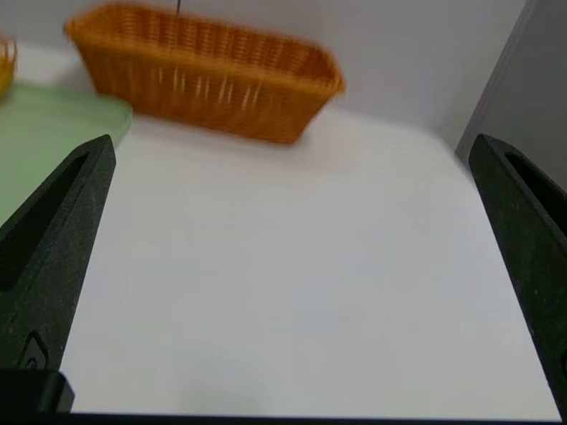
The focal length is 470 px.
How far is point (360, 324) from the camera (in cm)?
30.5
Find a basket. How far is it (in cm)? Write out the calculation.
Location: (209, 74)
Edge pixels: (74, 42), (327, 100)
Apparent span = sqrt((327 - 74)**2 + (100 - 42)**2) = 260 px
Real span ~ 24.9 cm
Distance = focal length * real span / apparent span = 470 * 24.9 / 260 = 45.0 cm
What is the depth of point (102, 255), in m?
0.31
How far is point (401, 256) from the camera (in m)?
0.39
